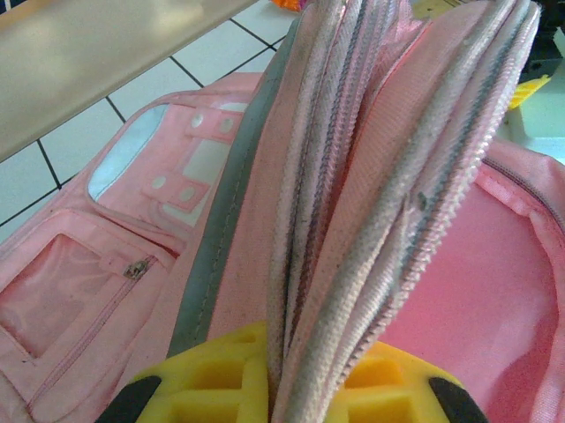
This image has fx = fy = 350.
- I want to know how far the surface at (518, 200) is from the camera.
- About 20.3 centimeters.
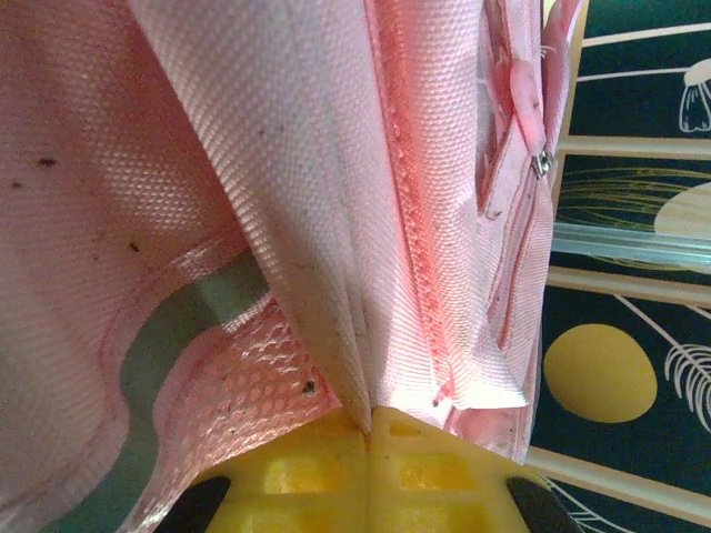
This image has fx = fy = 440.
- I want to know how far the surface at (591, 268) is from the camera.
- About 86.8 centimeters.
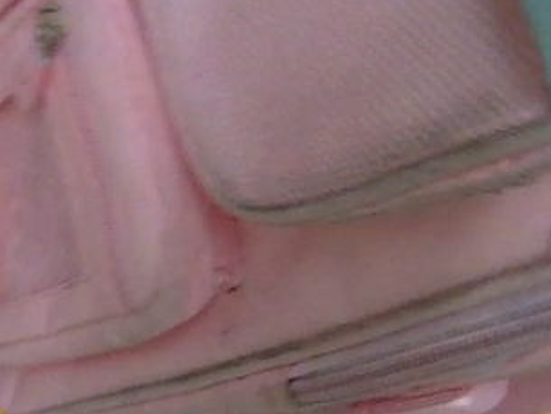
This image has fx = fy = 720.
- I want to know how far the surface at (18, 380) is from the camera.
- About 25.6 centimeters.
